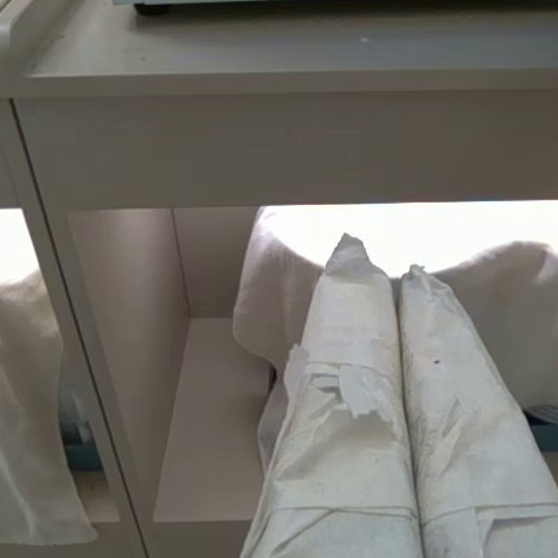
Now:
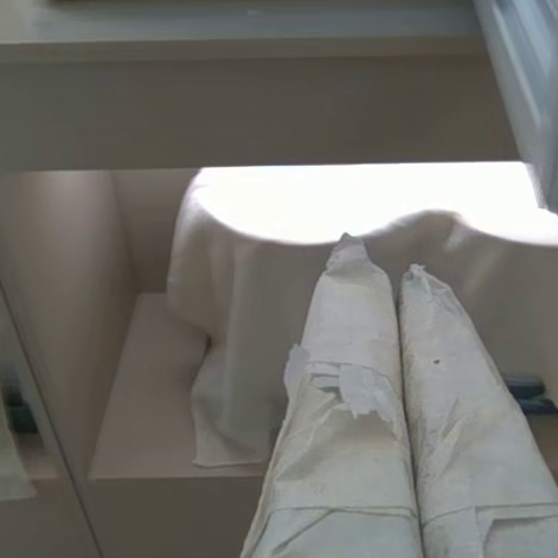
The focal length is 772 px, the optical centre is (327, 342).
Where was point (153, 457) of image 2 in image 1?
[218, 498]
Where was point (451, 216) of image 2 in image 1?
[542, 248]
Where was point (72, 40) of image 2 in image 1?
[175, 72]
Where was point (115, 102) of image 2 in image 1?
[215, 137]
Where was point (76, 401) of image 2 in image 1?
[141, 441]
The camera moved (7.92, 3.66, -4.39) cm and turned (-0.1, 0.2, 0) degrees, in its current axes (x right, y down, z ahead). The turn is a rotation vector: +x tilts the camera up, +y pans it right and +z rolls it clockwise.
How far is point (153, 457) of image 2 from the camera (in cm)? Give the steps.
Same point in image 1: (218, 498)
Lens distortion: small
Corrected for the turn = (218, 498) rotated by (0.1, -0.2, 0) degrees = (215, 497)
Shift in x = 215 - 153 = 62 px
Pixels from centre = 215 - 327 = -112 px
Depth = (focal length * move right - pixels from centre * move ahead) / shift = (772 * 7.92 - (-112) * (-4.39)) / 62 = (6114.24 - 491.68) / 62 = 5622.56 / 62 = 90.7 cm
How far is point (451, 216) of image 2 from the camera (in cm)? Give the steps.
Same point in image 1: (542, 248)
Lens distortion: small
Corrected for the turn = (542, 248) rotated by (0.1, -0.2, 0) degrees = (539, 247)
Shift in x = 539 - 451 = 88 px
Pixels from centre = 539 - 327 = 212 px
Depth = (focal length * move right - pixels from centre * move ahead) / shift = (772 * 7.92 - 212 * (-4.39)) / 88 = (6114.24 - (-930.68)) / 88 = 7044.92 / 88 = 80.1 cm
